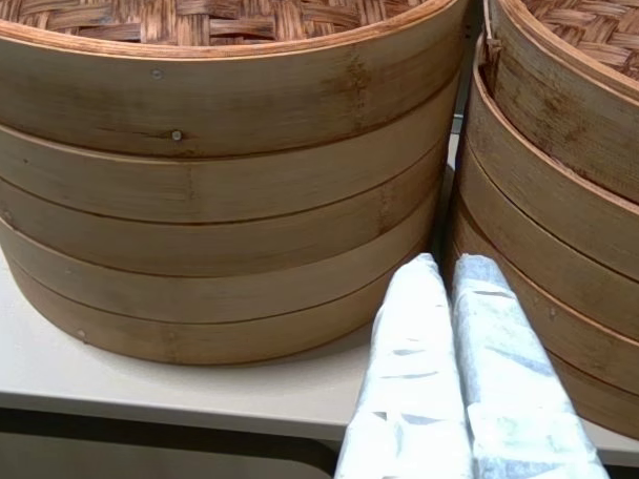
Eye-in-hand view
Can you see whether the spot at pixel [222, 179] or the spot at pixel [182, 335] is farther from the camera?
Probably the spot at pixel [182, 335].

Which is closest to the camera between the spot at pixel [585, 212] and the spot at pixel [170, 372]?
That would be the spot at pixel [585, 212].

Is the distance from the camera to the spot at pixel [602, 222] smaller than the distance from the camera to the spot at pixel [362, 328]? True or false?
True.

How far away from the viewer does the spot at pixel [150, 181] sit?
Roughly 26.2 centimeters.

